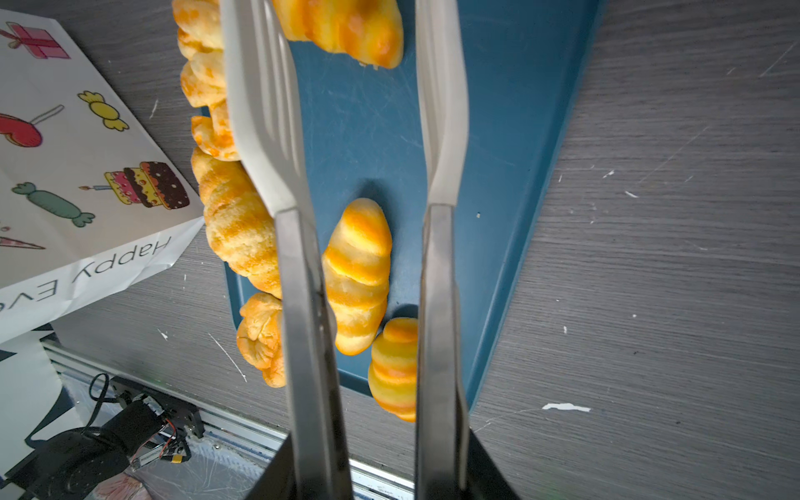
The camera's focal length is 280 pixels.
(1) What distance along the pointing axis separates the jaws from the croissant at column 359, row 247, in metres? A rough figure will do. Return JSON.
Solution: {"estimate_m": 0.12}
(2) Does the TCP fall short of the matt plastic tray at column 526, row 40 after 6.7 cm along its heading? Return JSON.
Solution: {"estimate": true}
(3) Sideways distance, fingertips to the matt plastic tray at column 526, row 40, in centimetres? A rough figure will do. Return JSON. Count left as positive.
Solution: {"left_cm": -8}
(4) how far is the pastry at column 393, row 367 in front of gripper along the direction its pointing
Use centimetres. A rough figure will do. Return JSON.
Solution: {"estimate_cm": 10}
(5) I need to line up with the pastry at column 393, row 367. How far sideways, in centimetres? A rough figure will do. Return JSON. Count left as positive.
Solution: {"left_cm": -1}
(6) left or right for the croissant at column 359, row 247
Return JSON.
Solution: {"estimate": "left"}
